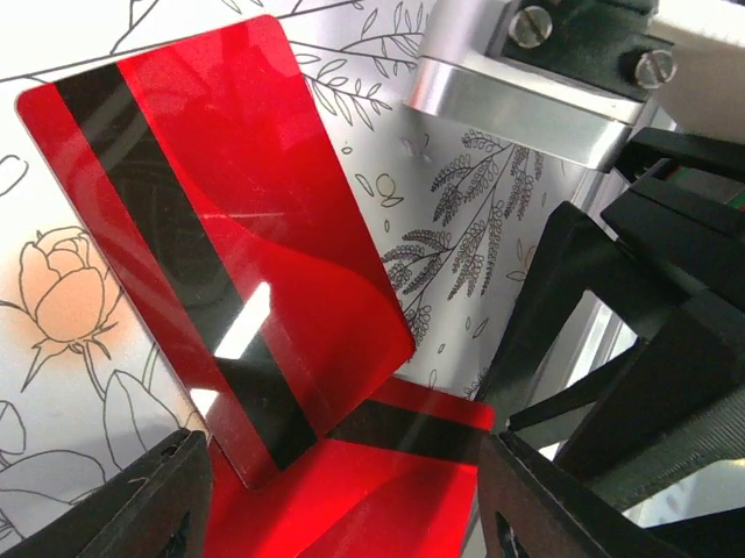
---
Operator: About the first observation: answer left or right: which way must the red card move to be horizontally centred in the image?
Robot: right
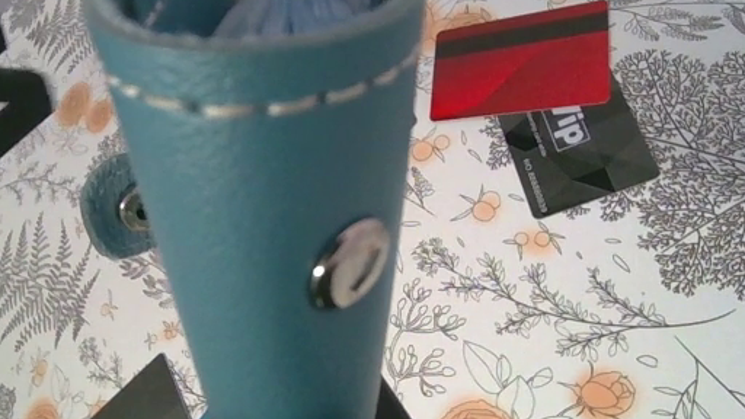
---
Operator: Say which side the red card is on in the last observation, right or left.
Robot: right
